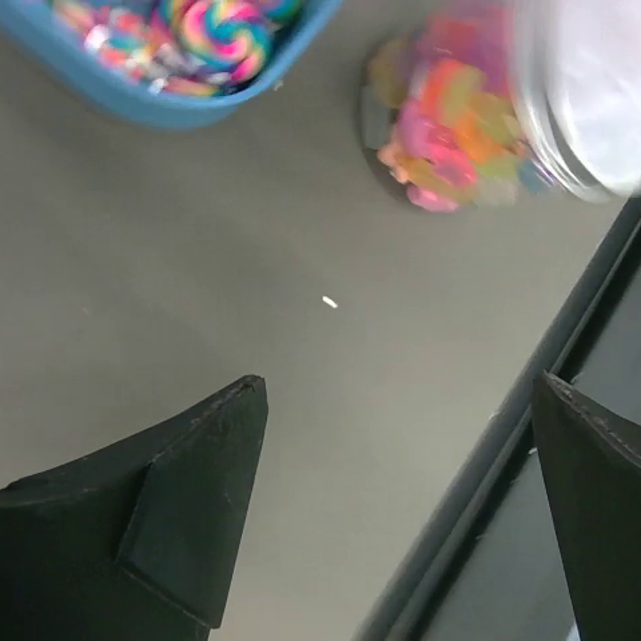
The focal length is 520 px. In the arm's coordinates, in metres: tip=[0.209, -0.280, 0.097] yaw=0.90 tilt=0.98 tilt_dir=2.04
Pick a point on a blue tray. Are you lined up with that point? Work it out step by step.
Blue tray: at (42, 39)
Where the gripper would land if lowered straight down: (293, 363)
Error right in the image ≈ -0.087 m
Error up in the image ≈ 0.095 m
Image right, in the arm's axes = (cos(yaw), sin(yaw)) = (cos(0.90), sin(0.90)) = (0.622, 0.783)
Image up, in the arm's axes = (-sin(yaw), cos(yaw)) = (-0.783, 0.622)
Move = error right * image right + error up * image up = -0.087 * (0.622, 0.783) + 0.095 * (-0.783, 0.622) = (-0.128, -0.009) m
Target = tip + move = (0.209, -0.280) + (-0.128, -0.009) = (0.081, -0.289) m
Distance to move = sqrt((-0.128)^2 + (-0.009)^2) = 0.128 m
Lined up (within 0.02 m)? 0.128 >= 0.02, so no
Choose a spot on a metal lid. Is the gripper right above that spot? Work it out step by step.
Metal lid: at (605, 70)
Where the gripper would land if lowered straight down: (293, 363)
Error right in the image ≈ 0.060 m
Error up in the image ≈ 0.096 m
Image right, in the arm's axes = (cos(yaw), sin(yaw)) = (cos(0.90), sin(0.90)) = (0.622, 0.783)
Image up, in the arm's axes = (-sin(yaw), cos(yaw)) = (-0.783, 0.622)
Move = error right * image right + error up * image up = 0.060 * (0.622, 0.783) + 0.096 * (-0.783, 0.622) = (-0.038, 0.107) m
Target = tip + move = (0.209, -0.280) + (-0.038, 0.107) = (0.171, -0.173) m
Distance to move = sqrt((-0.038)^2 + 0.107^2) = 0.114 m
Lined up (within 0.02 m)? 0.114 >= 0.02, so no
